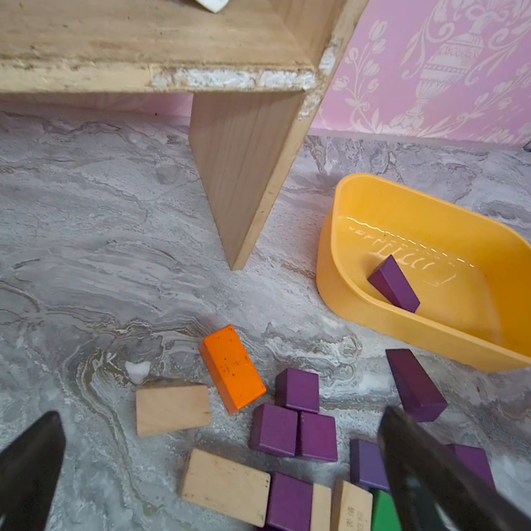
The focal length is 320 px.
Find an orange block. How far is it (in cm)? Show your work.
Position in the image: (237, 380)
Edges: (212, 379), (250, 360)
Size in pixels = sqrt((250 - 212)^2 + (379 - 360)^2) = 42 px
Physical size: about 3.5 cm
Distance = focal length * physical size / size in pixels = 320 * 3.5 / 42 = 26.7 cm
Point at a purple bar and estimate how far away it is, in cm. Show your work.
Position in the image: (298, 384)
Edges: (276, 386), (318, 393)
Size in pixels = sqrt((318 - 276)^2 + (393 - 386)^2) = 43 px
Physical size: about 3.5 cm
Distance = focal length * physical size / size in pixels = 320 * 3.5 / 43 = 26.0 cm
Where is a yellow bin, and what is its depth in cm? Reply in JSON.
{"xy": [489, 318], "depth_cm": 37.8}
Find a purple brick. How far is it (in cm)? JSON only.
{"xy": [422, 398], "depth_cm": 29.4}
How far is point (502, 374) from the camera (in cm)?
34.8
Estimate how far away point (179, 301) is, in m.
0.319
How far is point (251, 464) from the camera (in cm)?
25.9
